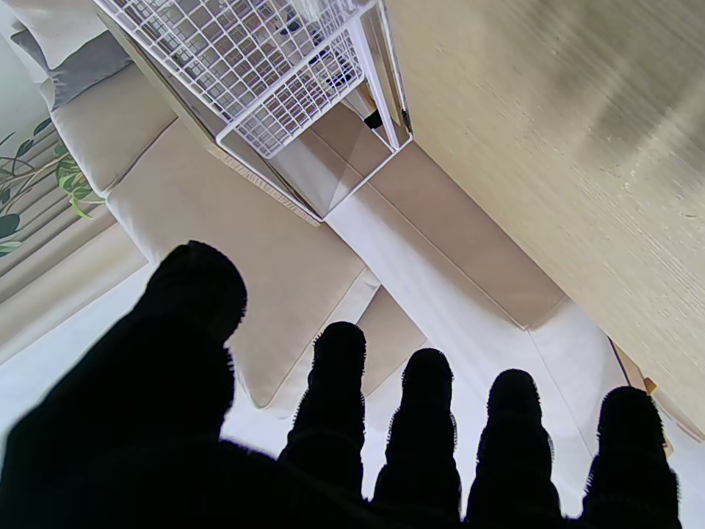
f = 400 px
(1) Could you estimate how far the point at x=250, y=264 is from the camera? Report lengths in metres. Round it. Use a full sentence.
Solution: From the lens, the point at x=250, y=264 is about 0.56 m away.
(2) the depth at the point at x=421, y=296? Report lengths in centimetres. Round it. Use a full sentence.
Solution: In camera coordinates, the point at x=421, y=296 has a depth of 50 cm.
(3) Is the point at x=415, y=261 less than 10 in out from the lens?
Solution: No.
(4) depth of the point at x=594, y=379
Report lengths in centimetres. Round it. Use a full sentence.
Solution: The point at x=594, y=379 sits 46 cm from the camera.
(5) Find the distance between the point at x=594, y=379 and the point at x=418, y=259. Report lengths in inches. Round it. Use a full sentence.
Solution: The 3D distance between the point at x=594, y=379 and the point at x=418, y=259 comes to 10 in.
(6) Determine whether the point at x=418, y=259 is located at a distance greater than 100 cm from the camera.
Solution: No.
